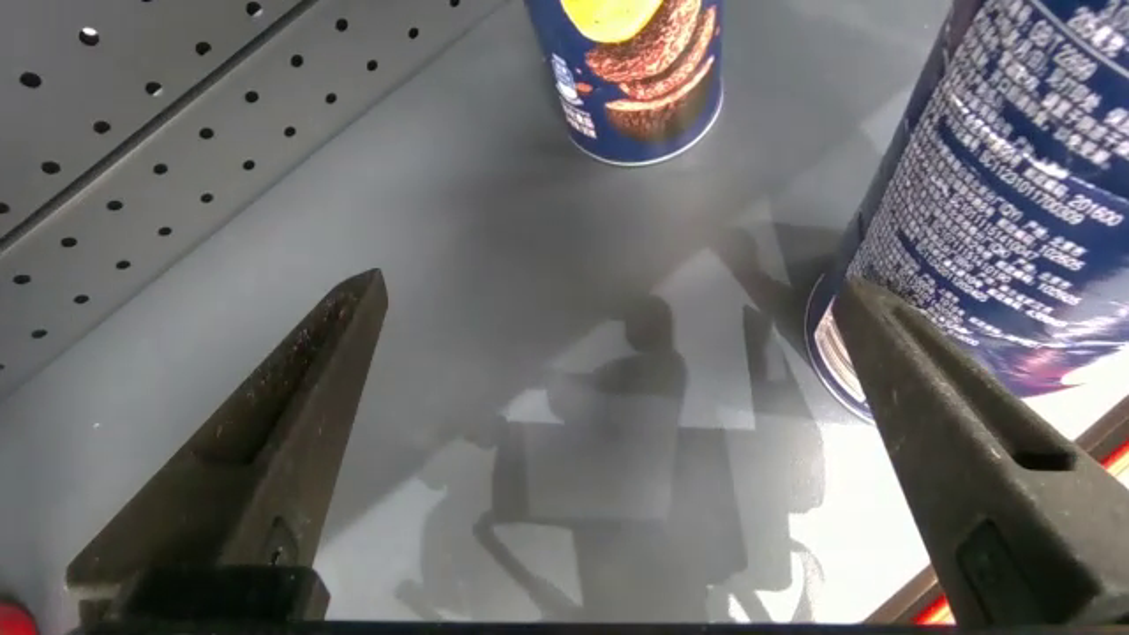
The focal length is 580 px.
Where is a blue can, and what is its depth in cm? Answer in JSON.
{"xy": [632, 50], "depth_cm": 17.0}
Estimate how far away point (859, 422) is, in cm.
17.0
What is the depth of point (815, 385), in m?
0.177
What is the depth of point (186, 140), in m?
0.237
